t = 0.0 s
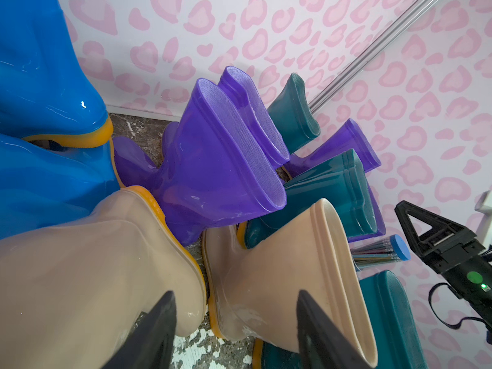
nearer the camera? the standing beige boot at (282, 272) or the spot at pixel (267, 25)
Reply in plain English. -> That would be the standing beige boot at (282, 272).
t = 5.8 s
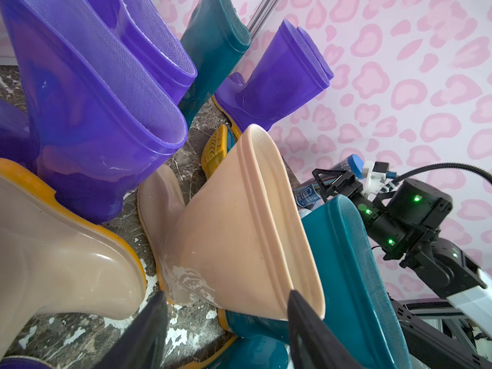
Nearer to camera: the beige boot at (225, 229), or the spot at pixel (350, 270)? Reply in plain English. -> The beige boot at (225, 229) sits closer.
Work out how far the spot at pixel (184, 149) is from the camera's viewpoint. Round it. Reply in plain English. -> Somewhere near 50 centimetres.
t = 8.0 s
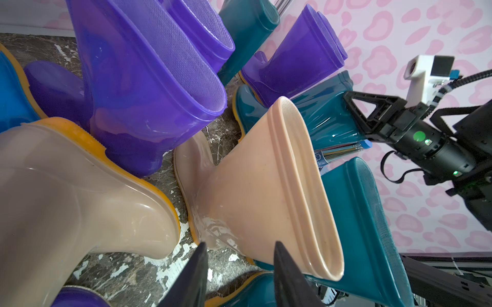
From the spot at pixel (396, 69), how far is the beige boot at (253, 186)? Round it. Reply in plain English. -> About 64 centimetres.
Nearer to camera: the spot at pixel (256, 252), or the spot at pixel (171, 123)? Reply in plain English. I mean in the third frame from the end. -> The spot at pixel (256, 252) is closest.
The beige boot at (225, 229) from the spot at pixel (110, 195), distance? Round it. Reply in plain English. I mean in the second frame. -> Looks like 16 centimetres.
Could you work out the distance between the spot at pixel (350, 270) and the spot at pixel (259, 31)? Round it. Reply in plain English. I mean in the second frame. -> Estimated: 77 centimetres.
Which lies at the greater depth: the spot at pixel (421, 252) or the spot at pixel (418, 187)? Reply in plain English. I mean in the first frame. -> My answer is the spot at pixel (418, 187).
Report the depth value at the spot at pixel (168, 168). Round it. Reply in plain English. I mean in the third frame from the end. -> It's 30 centimetres away.
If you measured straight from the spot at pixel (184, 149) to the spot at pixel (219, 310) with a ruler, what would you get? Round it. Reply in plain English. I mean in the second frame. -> ~34 centimetres
